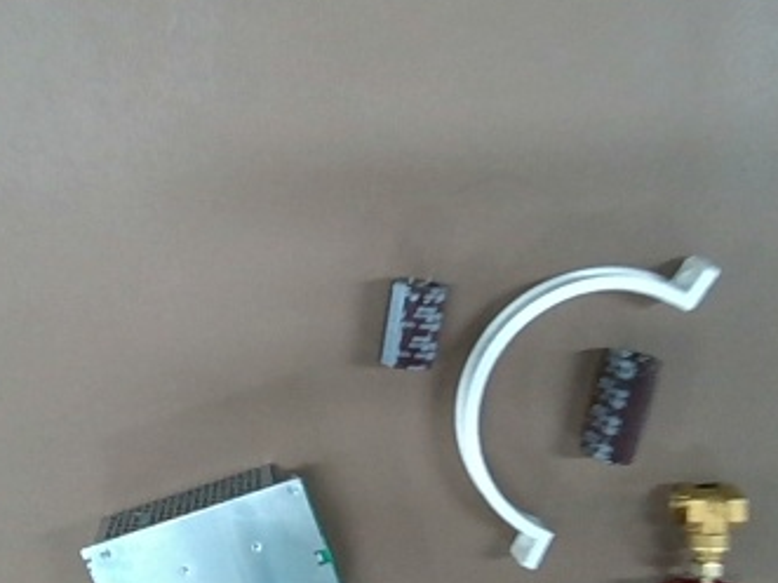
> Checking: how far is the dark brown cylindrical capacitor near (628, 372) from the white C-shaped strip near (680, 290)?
About 5.2 centimetres, straight-line.
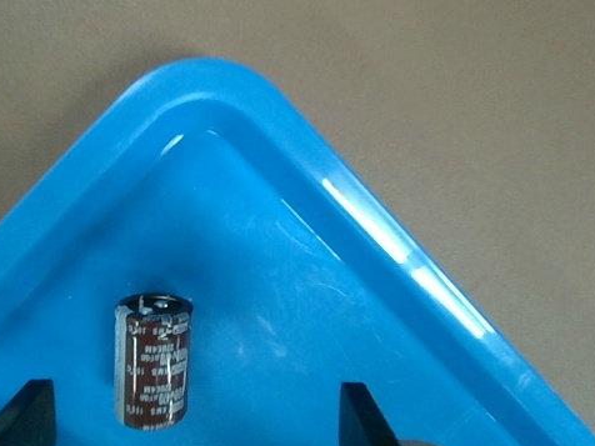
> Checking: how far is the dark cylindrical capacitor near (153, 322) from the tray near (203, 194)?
About 5.5 centimetres, straight-line.
